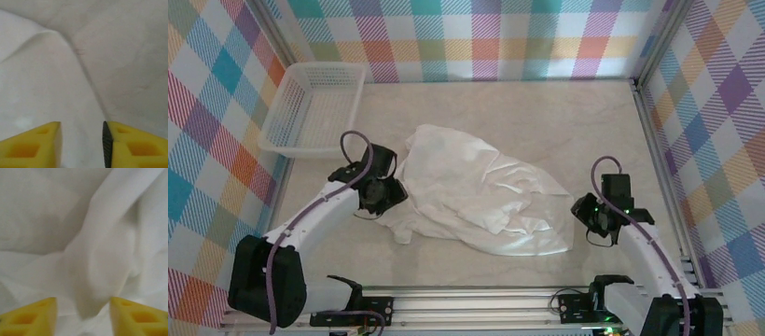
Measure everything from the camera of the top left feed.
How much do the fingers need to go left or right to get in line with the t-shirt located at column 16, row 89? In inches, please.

It's 2.3 in to the left.

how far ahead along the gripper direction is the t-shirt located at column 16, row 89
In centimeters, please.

Something like 7.2 cm.

